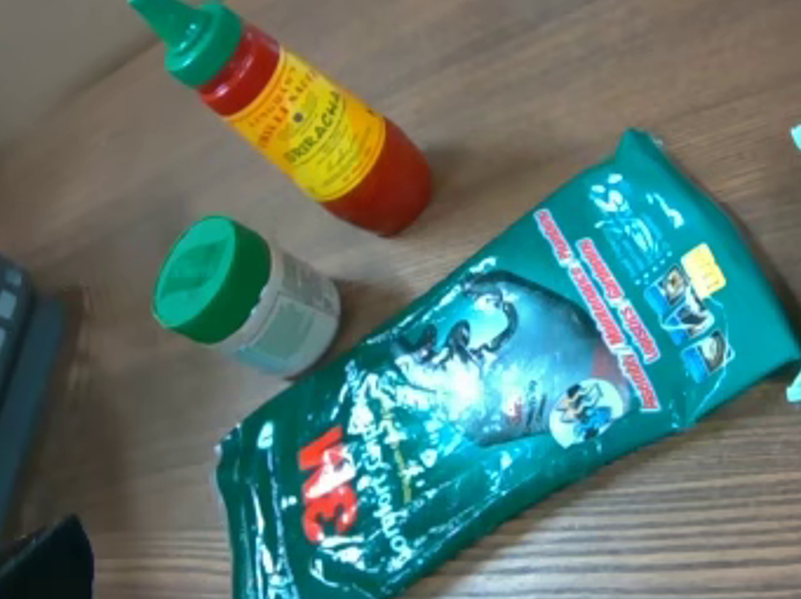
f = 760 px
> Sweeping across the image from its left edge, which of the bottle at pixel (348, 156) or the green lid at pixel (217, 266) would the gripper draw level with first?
the green lid
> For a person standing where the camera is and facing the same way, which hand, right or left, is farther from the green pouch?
left
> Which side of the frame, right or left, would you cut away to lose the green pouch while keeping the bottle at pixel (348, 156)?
right
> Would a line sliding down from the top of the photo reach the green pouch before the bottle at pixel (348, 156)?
no
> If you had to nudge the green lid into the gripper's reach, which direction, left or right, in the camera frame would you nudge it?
right
